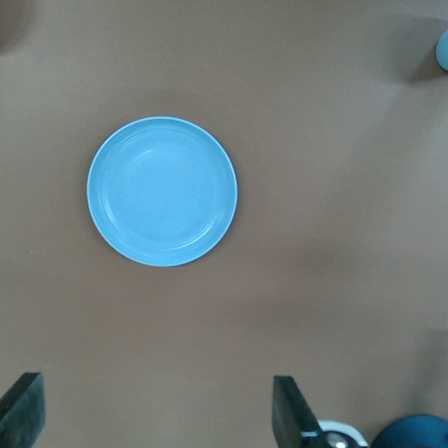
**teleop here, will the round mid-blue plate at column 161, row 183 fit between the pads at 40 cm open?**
Yep.

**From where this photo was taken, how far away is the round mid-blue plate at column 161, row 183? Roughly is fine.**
The depth is 53 cm.

